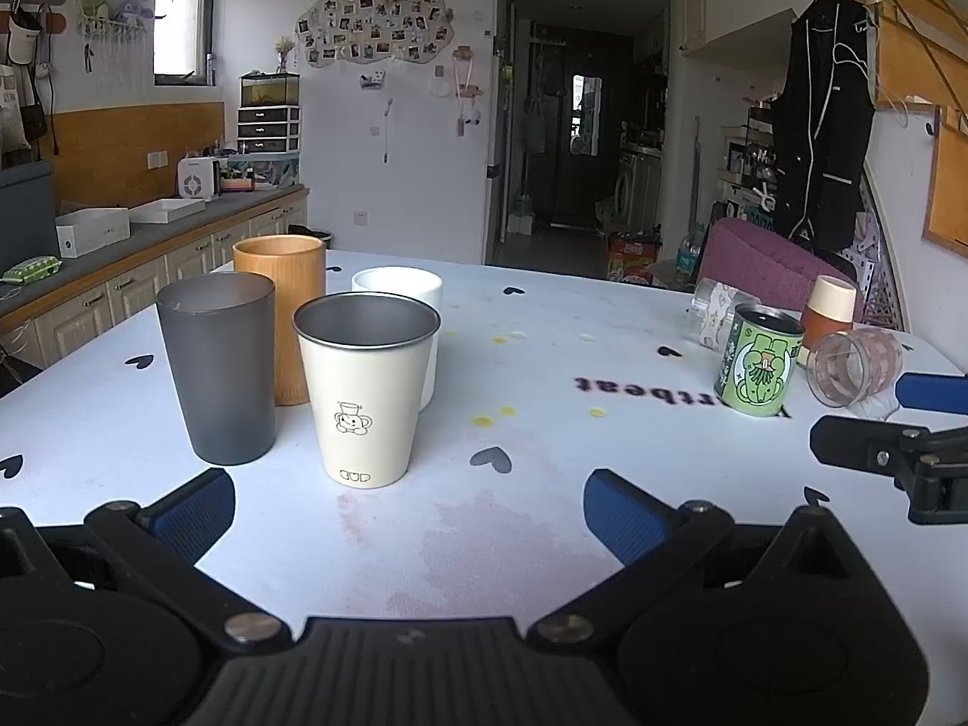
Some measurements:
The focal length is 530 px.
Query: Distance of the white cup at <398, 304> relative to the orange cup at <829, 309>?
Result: about 50.0cm
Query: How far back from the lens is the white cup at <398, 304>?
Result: about 31.5cm
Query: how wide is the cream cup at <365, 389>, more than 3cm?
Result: yes
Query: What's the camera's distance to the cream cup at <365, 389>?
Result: about 27.7cm
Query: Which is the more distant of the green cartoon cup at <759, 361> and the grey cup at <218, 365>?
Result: the green cartoon cup
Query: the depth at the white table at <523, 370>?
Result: about 47.1cm
